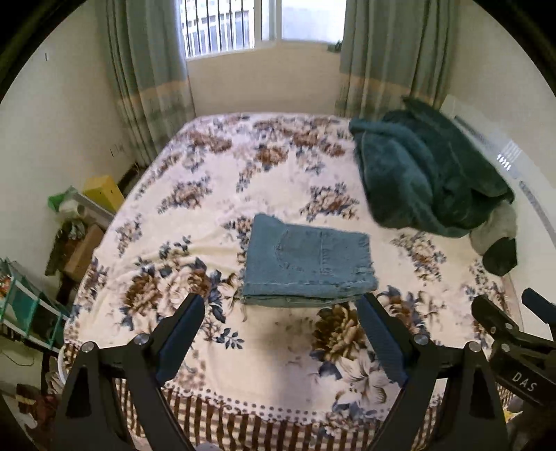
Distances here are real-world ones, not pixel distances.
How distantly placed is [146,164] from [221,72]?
3.722ft

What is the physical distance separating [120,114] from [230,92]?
1.04 m

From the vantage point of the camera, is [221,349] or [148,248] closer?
[221,349]

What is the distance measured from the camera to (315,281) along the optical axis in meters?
0.49

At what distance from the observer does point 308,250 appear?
547 millimetres

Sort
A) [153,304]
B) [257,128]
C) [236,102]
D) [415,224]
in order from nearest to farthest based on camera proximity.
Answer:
[153,304] < [415,224] < [257,128] < [236,102]

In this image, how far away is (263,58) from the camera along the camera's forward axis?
1.13 metres

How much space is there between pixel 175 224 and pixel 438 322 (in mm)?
930

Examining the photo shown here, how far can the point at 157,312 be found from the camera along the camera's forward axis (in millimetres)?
494

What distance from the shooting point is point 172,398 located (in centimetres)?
34.8

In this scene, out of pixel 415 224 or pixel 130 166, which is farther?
pixel 130 166

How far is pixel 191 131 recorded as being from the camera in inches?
46.58

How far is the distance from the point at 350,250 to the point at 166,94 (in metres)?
1.73

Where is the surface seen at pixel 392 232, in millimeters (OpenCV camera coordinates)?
(399, -4, 683)

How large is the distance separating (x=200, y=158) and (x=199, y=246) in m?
0.54

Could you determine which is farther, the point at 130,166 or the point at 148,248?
the point at 130,166

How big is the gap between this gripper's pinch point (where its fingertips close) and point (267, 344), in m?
0.41

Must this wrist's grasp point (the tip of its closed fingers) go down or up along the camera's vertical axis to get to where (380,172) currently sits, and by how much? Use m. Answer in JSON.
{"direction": "up", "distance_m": 0.255}

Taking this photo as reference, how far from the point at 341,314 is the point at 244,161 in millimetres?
750

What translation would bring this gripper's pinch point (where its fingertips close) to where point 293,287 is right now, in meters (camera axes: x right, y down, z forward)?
(0.031, 0.091, 0.347)

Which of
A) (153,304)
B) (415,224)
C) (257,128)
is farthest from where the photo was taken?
(257,128)

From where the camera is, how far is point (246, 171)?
0.86 meters

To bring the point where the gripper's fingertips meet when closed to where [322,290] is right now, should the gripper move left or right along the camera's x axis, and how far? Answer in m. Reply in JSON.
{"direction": "right", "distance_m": 0.098}

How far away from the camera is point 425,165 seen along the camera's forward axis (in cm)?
65.9

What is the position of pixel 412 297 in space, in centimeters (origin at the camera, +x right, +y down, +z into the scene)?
(40.0, 19.4, 53.0)

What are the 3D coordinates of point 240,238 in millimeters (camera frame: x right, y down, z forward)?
(-123, 17, 643)

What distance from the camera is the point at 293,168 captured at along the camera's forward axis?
0.88 m
